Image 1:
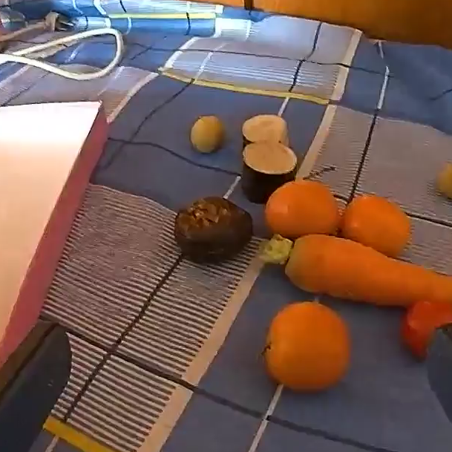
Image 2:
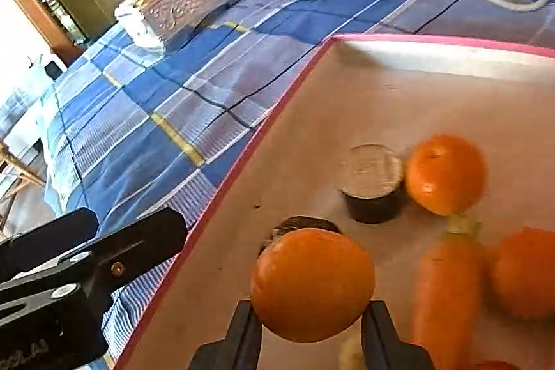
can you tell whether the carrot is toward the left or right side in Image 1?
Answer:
Right.
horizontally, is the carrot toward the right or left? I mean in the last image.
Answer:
Right.
